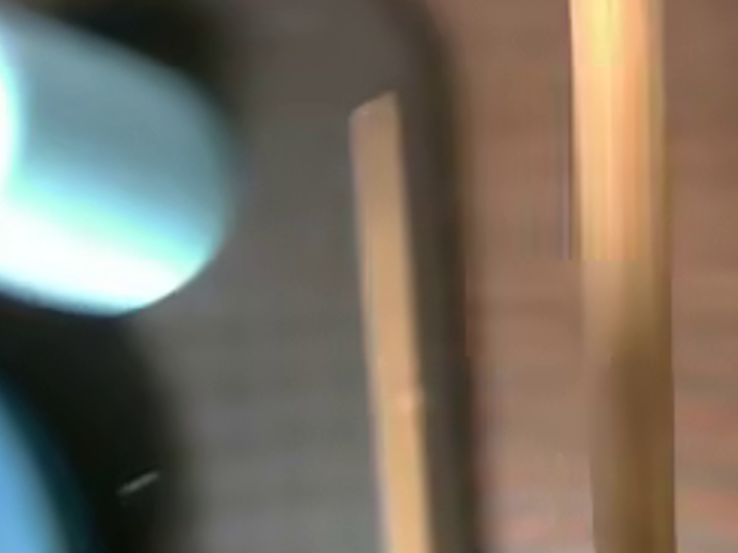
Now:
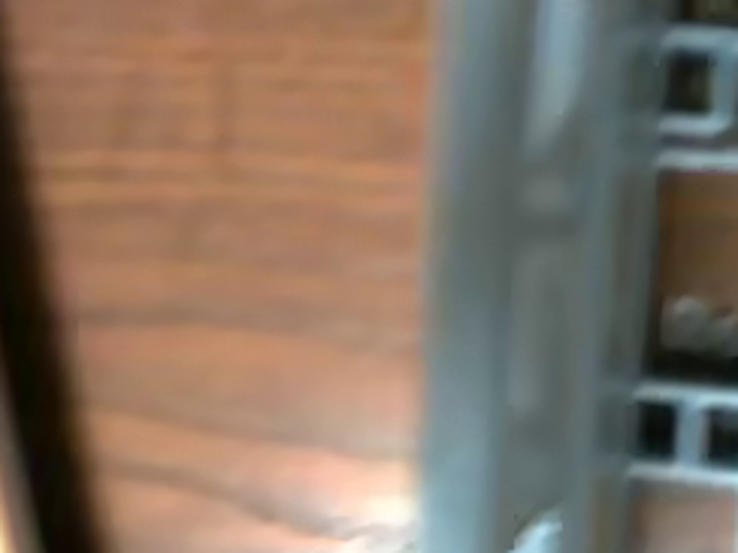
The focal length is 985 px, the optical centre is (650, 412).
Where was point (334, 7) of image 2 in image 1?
[707, 166]
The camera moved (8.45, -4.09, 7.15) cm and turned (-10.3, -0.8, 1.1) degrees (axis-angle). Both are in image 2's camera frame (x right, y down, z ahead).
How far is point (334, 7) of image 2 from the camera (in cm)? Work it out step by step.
Match in image 1: (707, 166)
Lens distortion: small
Without the rotation = (707, 166) rotated by (10.3, 0.8, -1.1) degrees = (718, -35)
Shift in x = 718 - 334 = 384 px
Pixels from centre = 718 - 650 = 68 px
Depth = (focal length * move right - pixels from centre * move ahead) / shift = (985 * 8.45 - 68 * 7.15) / 384 = (8323.25 - 486.2) / 384 = 7837.05 / 384 = 20.4 cm
